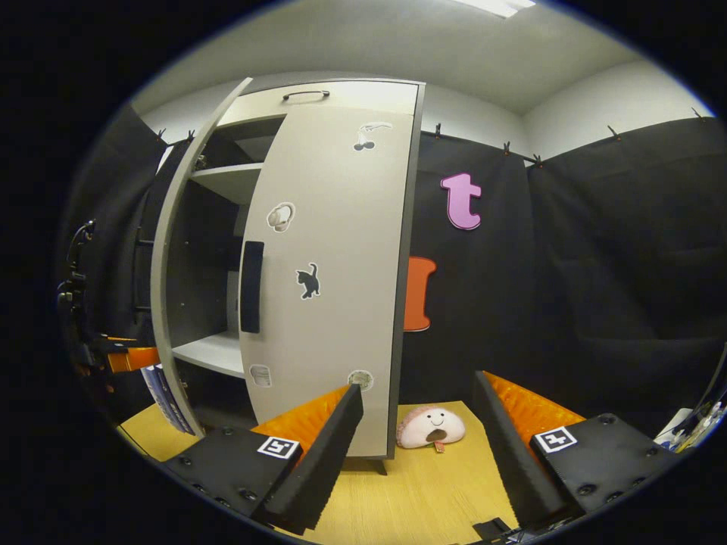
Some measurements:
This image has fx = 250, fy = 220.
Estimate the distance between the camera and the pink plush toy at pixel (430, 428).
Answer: 54.0 cm
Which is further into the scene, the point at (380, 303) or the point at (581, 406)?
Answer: the point at (581, 406)
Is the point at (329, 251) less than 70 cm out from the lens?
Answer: yes
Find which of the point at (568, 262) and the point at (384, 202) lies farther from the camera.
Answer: the point at (568, 262)
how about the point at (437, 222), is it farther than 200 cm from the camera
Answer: no
